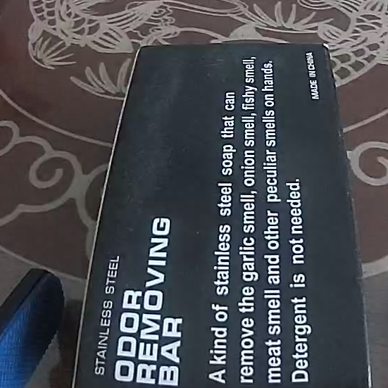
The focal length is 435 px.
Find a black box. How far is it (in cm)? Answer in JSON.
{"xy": [228, 223], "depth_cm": 10.2}
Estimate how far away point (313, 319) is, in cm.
8.7
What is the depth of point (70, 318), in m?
0.12
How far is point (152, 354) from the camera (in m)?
0.08
